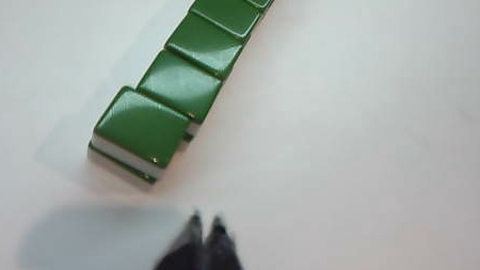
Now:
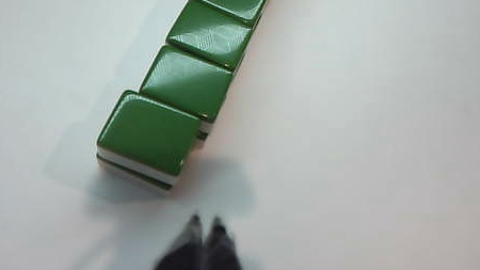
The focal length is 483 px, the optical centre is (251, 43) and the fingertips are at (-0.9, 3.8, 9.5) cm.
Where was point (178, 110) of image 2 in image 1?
[170, 109]
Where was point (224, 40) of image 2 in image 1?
[217, 51]
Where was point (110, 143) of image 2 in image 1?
[107, 131]
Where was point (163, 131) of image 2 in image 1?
[156, 126]
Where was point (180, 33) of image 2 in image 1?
[178, 41]
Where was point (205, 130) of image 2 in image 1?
[191, 132]
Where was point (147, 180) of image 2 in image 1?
[133, 172]
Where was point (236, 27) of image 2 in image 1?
[229, 41]
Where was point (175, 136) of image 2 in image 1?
[167, 132]
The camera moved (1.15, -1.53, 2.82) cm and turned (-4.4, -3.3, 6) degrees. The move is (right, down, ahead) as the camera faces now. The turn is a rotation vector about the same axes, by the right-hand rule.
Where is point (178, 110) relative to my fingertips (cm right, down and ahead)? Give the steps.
Same point in image 1: (170, 109)
Lens distortion: small
Corrected for the turn = (170, 109) rotated by (4.4, 3.3, -6) degrees = (204, 78)
Shift in y = 78 − 110 = -32 px
Pixels from centre = 78 − 43 = 35 px
Depth = (focal length × move down − pixels from centre × move ahead) ÷ shift = (483 × (-1.53) − 35 × 2.82) ÷ (-32) = (-738.99 − 98.7) ÷ (-32) = -837.69 ÷ (-32) = 26.2 cm
Right of the camera = (x − centre x) × depth ÷ focal length = (178 − 251) × 26.2 ÷ 483 = -4.0 cm
Down from the camera = (y − centre y) × depth ÷ focal length = (110 − 43) × 26.2 ÷ 483 = 3.6 cm
From the fingertips = (right, down, depth) − fingertips = (-4.0, 3.6, 26.2) − (-0.9, 3.8, 9.5) = (-3.1, -0.2, 16.7) cm
Would the fingertips close on that exact spot? no
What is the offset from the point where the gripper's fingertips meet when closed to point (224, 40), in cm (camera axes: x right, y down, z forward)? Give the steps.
Same point in image 1: (217, 51)
Lens distortion: small
Corrected for the turn = (217, 51) rotated by (4.4, 3.3, -6) degrees = (244, 16)
Shift in y = 16 − 40 = -24 px
Pixels from centre = 16 − 43 = -27 px
Depth = (focal length × move down − pixels from centre × move ahead) ÷ shift = (483 × (-1.53) − (-27) × 2.82) ÷ (-24) = (-738.99 − (-76.14)) ÷ (-24) = -662.85 ÷ (-24) = 27.6 cm
Right of the camera = (x − centre x) × depth ÷ focal length = (224 − 251) × 27.6 ÷ 483 = -1.5 cm
Down from the camera = (y − centre y) × depth ÷ focal length = (40 − 43) × 27.6 ÷ 483 = -0.2 cm
From the fingertips = (right, down, depth) − fingertips = (-1.5, -0.2, 27.6) − (-0.9, 3.8, 9.5) = (-0.6, -4.0, 18.1) cm
Would the fingertips close on that exact spot? no
